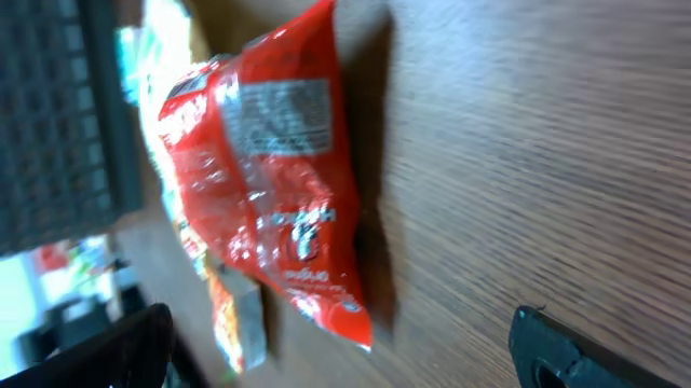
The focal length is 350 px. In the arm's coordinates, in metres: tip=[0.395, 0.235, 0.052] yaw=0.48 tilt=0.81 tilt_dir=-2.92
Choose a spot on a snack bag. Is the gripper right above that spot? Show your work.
Snack bag: at (253, 134)
Spot straight below the gripper: (459, 254)
Offset right in the image ≈ -0.074 m
Offset up in the image ≈ 0.045 m
Image right, in the arm's axes = (cos(yaw), sin(yaw)) = (cos(0.48), sin(0.48)) = (0.887, 0.462)
Image up, in the arm's axes = (-sin(yaw), cos(yaw)) = (-0.462, 0.887)
Move = offset right × image right + offset up × image up = -0.074 × (0.887, 0.462) + 0.045 × (-0.462, 0.887) = (-0.086, 0.006) m
Goal = tip + move = (0.395, 0.235) + (-0.086, 0.006) = (0.309, 0.241) m
Distance to move = √((-0.086)² + 0.006²) = 0.086 m
Lined up (within 0.02 m)? 0.086 ≥ 0.02, so no
